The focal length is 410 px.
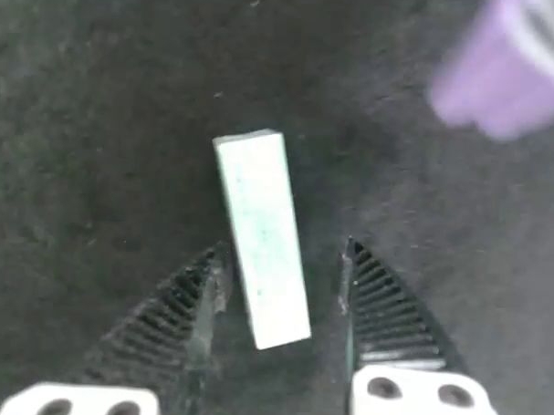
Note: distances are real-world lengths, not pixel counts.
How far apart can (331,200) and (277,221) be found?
0.075 feet

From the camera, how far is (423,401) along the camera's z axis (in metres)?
0.077

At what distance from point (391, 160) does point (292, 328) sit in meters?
0.063

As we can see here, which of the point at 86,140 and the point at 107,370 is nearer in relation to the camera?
the point at 107,370

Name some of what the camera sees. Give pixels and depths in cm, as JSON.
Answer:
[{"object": "pale green block", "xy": [261, 236], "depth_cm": 12.2}, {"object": "black table", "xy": [81, 98], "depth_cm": 11.6}]

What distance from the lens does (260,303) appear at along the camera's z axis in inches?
5.04

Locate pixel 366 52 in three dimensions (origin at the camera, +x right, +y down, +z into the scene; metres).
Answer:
(0.027, -0.047, 0.126)

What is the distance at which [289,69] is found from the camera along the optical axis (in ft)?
0.403

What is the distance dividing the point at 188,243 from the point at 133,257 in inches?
0.69

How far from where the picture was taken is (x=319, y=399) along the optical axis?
0.153 meters

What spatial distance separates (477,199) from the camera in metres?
0.145

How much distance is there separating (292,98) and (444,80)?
0.049m

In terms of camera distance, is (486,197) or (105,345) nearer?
(105,345)

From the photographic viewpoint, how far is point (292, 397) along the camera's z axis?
0.495 feet

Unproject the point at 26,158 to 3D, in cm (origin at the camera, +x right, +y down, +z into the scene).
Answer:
(-7.2, -1.4, 11.7)

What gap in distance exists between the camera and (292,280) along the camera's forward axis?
12.8 centimetres

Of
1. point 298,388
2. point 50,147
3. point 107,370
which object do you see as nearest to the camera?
point 107,370

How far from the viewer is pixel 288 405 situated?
0.151 m
